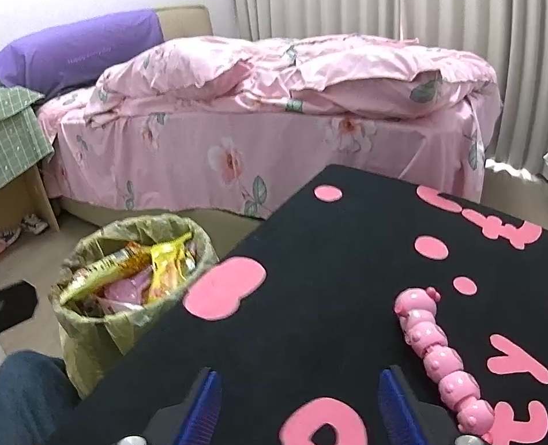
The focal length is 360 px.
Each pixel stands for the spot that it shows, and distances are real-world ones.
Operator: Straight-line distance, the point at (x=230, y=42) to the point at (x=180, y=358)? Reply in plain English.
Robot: Straight line: 83.4 cm.
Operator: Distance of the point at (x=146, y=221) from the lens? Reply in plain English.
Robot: Maybe 50.0 cm.
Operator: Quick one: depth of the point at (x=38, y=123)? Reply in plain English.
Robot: 134.9 cm.
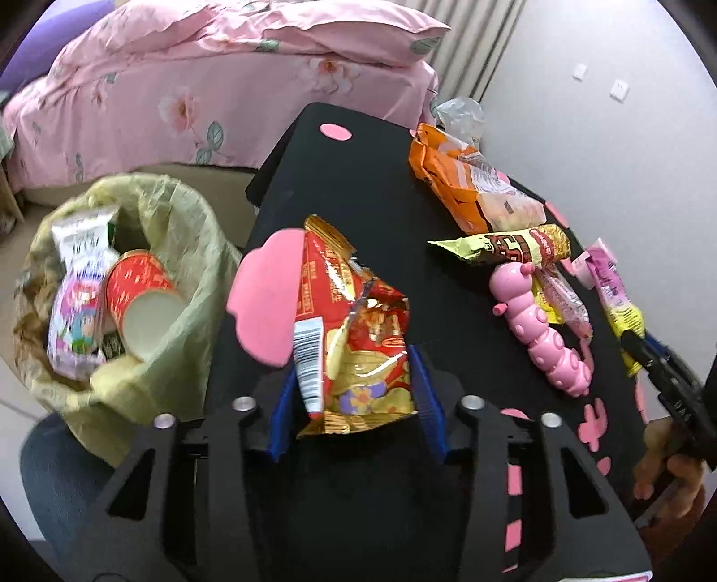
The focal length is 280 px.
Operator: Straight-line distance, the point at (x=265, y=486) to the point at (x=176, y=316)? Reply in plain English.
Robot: Straight line: 10.3 cm.
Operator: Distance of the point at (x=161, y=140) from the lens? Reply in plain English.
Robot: Maybe 45.0 cm.
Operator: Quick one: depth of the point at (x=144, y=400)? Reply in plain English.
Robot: 10.9 cm.
